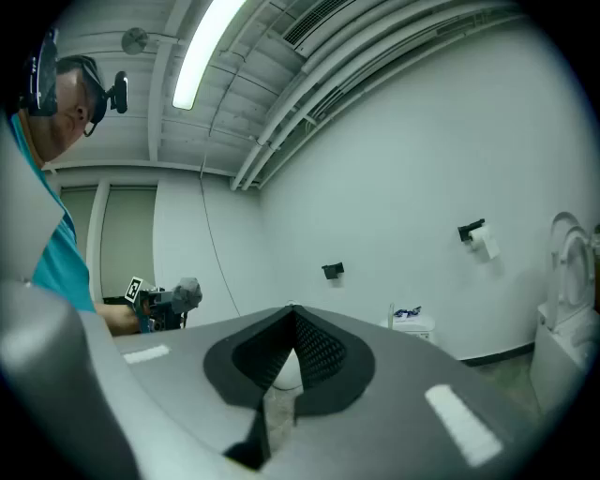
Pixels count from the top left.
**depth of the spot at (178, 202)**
150 cm

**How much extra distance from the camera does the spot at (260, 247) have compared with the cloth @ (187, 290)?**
183 cm

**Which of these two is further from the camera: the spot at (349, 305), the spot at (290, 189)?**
the spot at (290, 189)

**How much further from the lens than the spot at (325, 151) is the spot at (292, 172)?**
39 cm

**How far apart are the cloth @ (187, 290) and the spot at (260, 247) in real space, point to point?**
186 cm

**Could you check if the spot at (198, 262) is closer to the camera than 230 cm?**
yes

